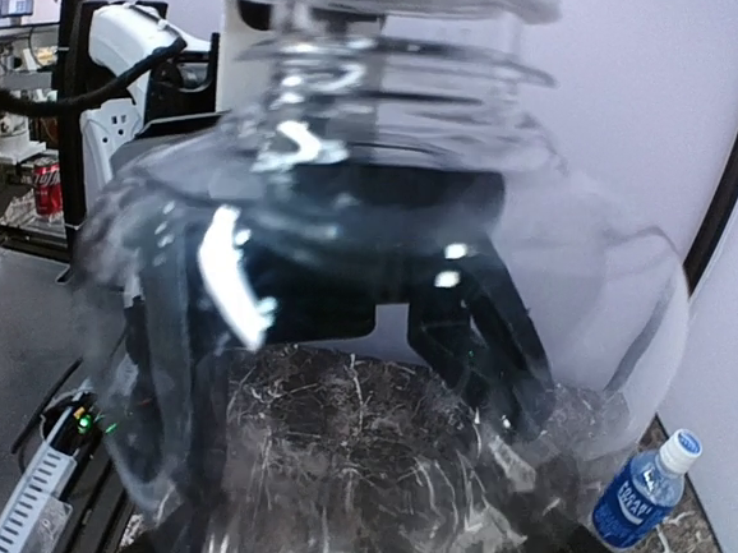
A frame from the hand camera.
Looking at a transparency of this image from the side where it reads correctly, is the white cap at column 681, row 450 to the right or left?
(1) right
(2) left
(1)
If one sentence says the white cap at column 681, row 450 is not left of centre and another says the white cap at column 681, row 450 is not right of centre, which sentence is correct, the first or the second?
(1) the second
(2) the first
(2)
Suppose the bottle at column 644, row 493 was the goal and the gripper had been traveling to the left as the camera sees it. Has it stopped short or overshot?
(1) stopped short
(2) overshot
(2)
